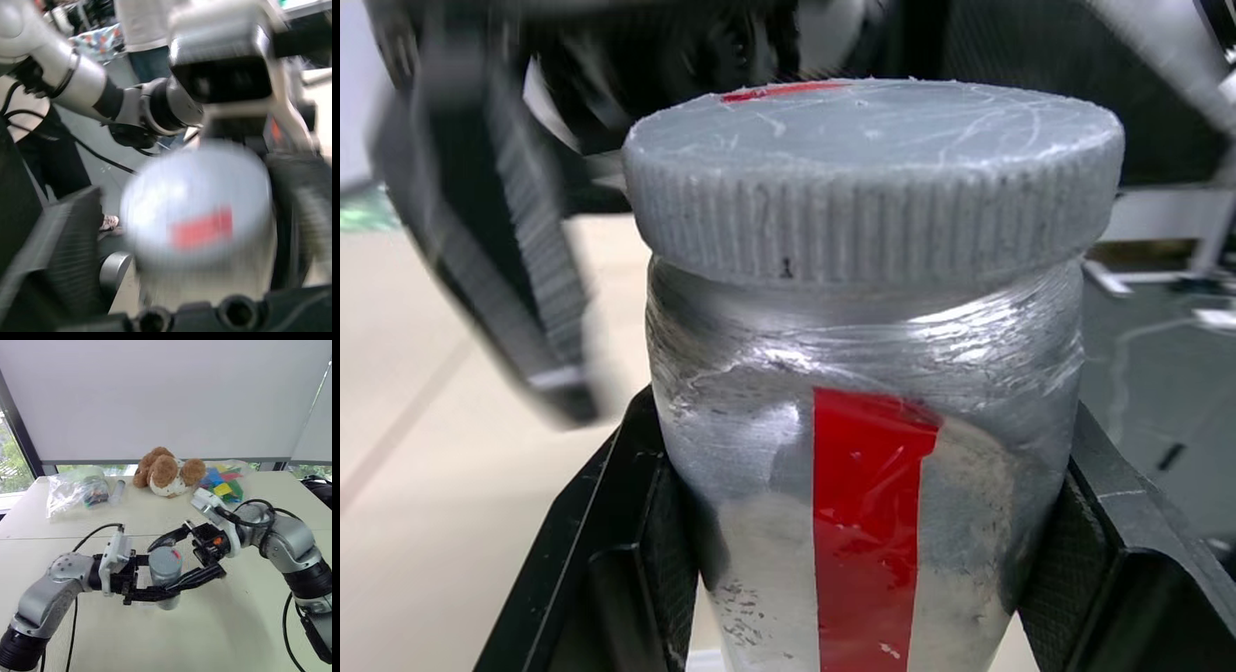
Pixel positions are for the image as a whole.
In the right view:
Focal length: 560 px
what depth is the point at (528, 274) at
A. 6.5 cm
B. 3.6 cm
A

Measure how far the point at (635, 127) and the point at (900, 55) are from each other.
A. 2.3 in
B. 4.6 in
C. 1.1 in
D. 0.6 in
A

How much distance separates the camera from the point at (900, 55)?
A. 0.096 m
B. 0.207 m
A

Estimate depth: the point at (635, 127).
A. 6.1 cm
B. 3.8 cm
A

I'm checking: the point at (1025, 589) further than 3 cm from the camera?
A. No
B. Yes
B

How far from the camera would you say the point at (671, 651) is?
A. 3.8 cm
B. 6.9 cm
B

